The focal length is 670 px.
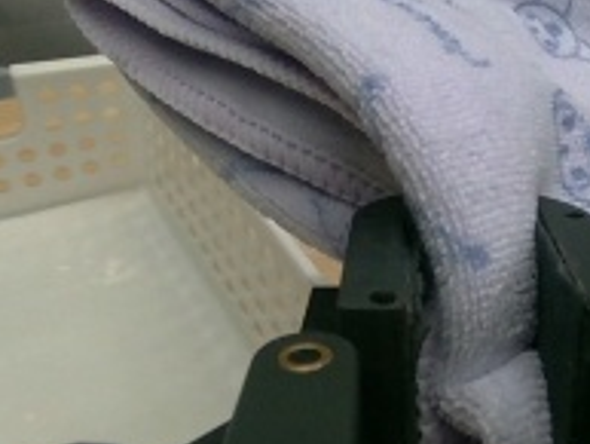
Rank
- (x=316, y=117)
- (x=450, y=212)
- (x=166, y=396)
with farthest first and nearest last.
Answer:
1. (x=166, y=396)
2. (x=316, y=117)
3. (x=450, y=212)

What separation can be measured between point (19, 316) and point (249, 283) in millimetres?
114

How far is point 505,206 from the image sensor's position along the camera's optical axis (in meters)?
0.10

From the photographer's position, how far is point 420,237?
98 mm

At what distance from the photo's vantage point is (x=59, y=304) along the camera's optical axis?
1.135 ft

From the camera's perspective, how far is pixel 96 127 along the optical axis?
0.38 metres

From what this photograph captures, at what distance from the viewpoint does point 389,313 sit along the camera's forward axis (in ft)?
0.25

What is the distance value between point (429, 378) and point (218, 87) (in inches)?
2.82

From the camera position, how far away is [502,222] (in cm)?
9.4

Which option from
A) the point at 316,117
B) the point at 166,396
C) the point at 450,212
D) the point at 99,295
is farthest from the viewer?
the point at 99,295

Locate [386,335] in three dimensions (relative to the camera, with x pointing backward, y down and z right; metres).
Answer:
(-0.078, 0.013, 0.011)

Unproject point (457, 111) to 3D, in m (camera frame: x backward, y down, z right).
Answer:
(-0.097, -0.017, 0.024)

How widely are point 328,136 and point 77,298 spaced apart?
0.831ft

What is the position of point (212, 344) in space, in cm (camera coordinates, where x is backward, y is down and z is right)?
(-33.1, 5.9, -3.8)

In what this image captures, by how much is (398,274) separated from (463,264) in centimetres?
1.3

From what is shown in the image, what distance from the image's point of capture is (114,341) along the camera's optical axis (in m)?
0.33

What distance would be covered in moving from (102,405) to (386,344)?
25.3 cm

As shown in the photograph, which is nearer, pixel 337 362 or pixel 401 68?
pixel 337 362

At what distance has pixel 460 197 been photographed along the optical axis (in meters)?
0.09

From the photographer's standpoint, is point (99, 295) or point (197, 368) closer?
point (197, 368)

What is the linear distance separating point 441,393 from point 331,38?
0.05 m

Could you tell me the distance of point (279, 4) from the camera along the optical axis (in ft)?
0.33

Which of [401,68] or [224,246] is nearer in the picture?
[401,68]
